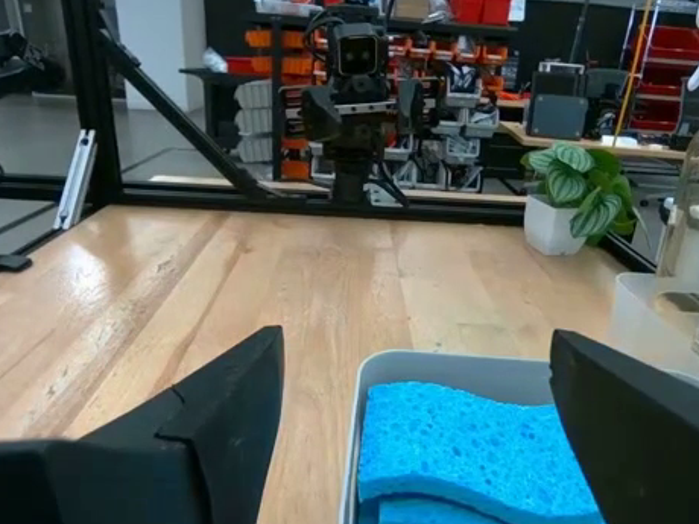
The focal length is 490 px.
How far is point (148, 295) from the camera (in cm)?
48.4
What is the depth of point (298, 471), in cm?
29.6
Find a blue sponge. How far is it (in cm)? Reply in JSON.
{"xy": [468, 450], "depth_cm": 21.6}
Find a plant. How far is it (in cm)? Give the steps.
Pixel: (576, 172)
Endpoints: (566, 145), (597, 238)
Span in pixels = √((597 − 566)² + (238 − 145)²) = 98 px
Actual span ≈ 12.2 cm
Depth = focal length × actual span / span in pixels = 490 × 12.2 / 98 = 61.0 cm
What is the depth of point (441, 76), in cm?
220.5
